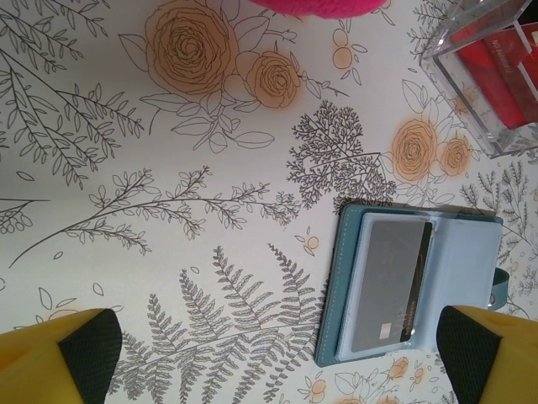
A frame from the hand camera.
is the gripper right of the dark grey credit card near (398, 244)
Write 1 for yes and 0 for no. 0
how far till the fingertips are even with the dark grey credit card 4.1 inches
